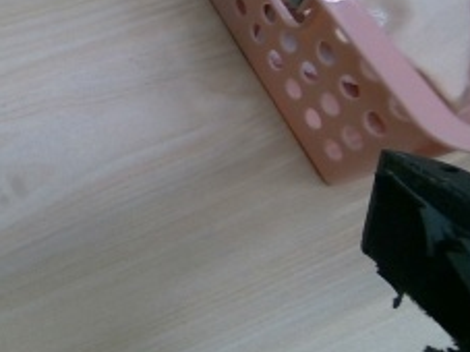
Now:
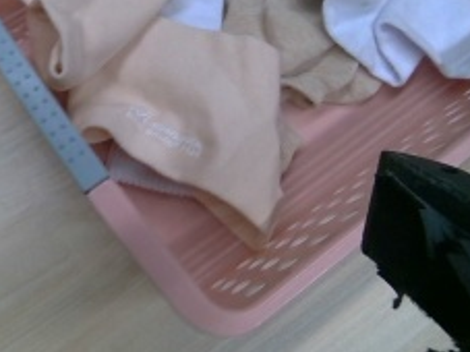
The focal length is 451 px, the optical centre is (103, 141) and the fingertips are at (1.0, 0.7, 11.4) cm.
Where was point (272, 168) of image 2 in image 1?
[466, 49]
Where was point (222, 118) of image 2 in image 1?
out of view
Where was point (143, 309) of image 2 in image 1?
[280, 193]
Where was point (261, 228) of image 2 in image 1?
[454, 103]
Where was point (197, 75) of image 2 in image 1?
out of view
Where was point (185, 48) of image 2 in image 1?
out of view
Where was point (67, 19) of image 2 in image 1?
out of view
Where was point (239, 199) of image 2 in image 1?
[433, 67]
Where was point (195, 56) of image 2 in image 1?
out of view
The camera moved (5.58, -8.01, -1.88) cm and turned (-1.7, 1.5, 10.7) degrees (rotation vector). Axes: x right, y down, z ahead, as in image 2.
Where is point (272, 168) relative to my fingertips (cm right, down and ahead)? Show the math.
In image 1: (466, 49)
Lens distortion: small
Corrected for the turn = (466, 49) rotated by (1.7, -1.5, -10.7) degrees = (426, -27)
Disparity in y = -27 - 168 = -195 px
Pixels from centre = -27 - 141 = -168 px
Depth = (focal length * move down - pixels from centre * move ahead) / disparity = (451 * (-8.01) - (-168) * (-1.88)) / (-195) = (-3612.51 - 315.84) / (-195) = -3928.35 / (-195) = 20.1 cm
Right of the camera = (x - centre x) * depth / focal length = (272 - 103) * 20.1 / 451 = 7.5 cm
Down from the camera = (y - centre y) * depth / focal length = (168 - 141) * 20.1 / 451 = 1.2 cm
Offset = (right, down, depth) - fingertips = (7.5, 1.2, 20.1) - (1.0, 0.7, 11.4) = (6.5, 0.5, 8.7) cm
If I closed now, would that point be between the fingertips? no
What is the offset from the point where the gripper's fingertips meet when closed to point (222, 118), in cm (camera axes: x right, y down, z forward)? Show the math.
In image 1: out of view, so can't triangulate
Depth by eye: about 20.4 cm
Right of the camera = (x - centre x) * depth / focal length = (222 - 103) * 20.4 / 451 = 5.4 cm
Down from the camera = (y - centre y) * depth / focal length = (118 - 141) * 20.4 / 451 = -1.0 cm
Offset = (right, down, depth) - fingertips = (5.4, -1.0, 20.4) - (1.0, 0.7, 11.4) = (4.4, -1.7, 9.0) cm
If I closed now, would that point be between the fingertips? no
